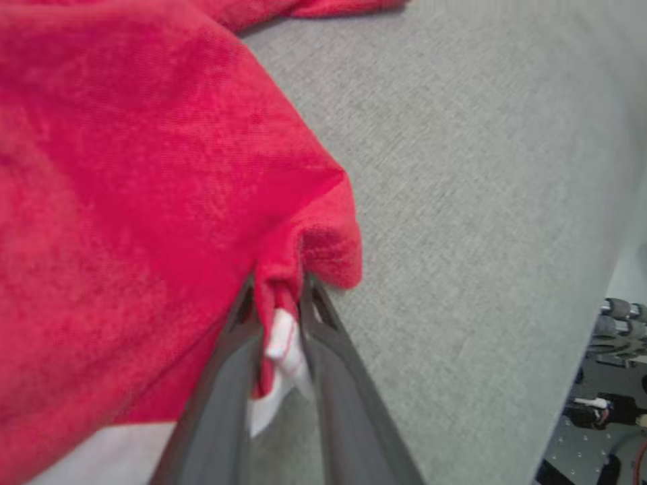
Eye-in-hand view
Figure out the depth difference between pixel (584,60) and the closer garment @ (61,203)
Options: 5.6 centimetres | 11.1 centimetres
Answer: 11.1 centimetres
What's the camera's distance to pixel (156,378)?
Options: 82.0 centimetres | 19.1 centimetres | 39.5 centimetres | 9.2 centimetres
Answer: 9.2 centimetres
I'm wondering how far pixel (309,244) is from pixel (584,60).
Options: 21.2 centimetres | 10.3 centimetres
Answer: 21.2 centimetres
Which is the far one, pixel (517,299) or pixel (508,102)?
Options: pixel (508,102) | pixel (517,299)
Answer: pixel (508,102)
